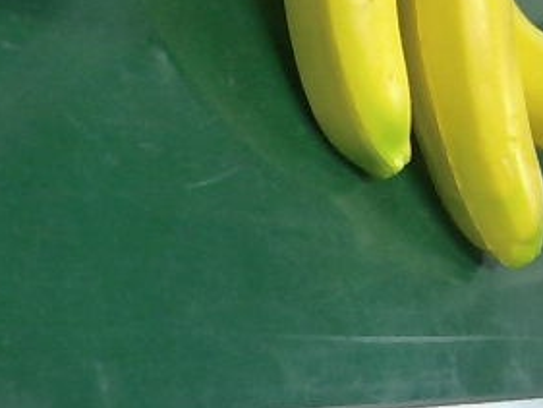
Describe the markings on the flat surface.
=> Faint, pale scratches and smudges
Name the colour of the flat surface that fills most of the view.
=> Dark green
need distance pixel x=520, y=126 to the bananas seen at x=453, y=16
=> 1.9 inches
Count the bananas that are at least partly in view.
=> There are three bananas at least partly in view.
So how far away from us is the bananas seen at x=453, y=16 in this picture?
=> 13.0 inches
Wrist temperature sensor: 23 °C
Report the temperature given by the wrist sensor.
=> The wrist sensor reads 23 °C.
